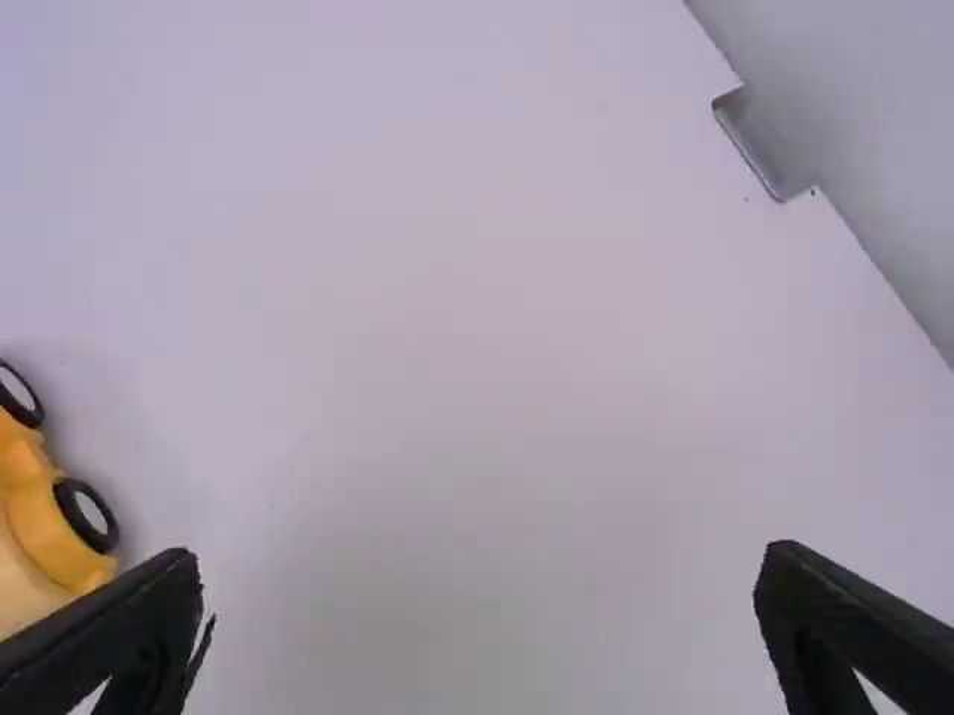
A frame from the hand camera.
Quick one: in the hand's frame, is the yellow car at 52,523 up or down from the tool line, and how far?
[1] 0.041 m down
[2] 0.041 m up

[1] 0.041 m down

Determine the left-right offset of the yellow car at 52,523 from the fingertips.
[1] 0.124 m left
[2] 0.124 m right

[1] 0.124 m left

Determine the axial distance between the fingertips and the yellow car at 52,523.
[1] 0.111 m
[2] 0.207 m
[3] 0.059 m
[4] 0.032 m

[3] 0.059 m

